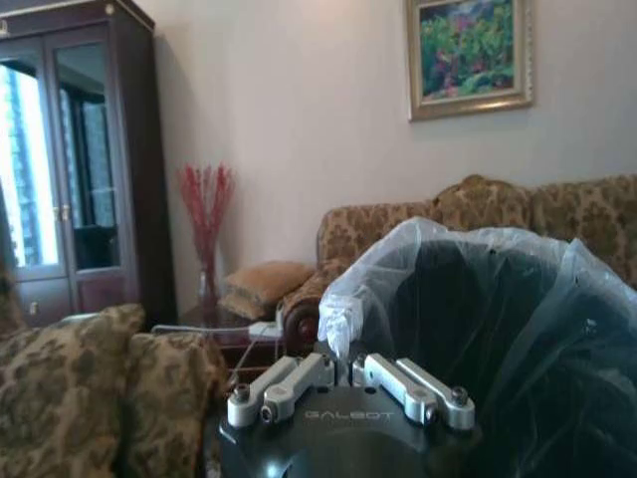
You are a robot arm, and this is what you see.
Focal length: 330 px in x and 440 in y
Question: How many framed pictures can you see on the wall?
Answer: I can see one framed picture on the wall.

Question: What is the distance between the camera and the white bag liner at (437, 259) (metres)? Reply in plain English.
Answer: The white bag liner at (437, 259) lies at roughly 0.25 m from the camera.

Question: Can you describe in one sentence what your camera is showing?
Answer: My gripper is in front of a dark bin lined with a clear plastic bag, in a living room with patterned sofas, a dark wooden cabinet and a framed painting on the wall.

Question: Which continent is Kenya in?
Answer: Kenya is in Africa.

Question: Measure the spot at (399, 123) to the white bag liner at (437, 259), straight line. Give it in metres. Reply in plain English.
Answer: Taking depth into account, the spot at (399, 123) and the white bag liner at (437, 259) are 2.08 m apart.

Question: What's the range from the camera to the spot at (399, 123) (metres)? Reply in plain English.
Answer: In camera coordinates, the spot at (399, 123) has a depth of 2.19 m.

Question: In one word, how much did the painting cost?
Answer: Unknown.

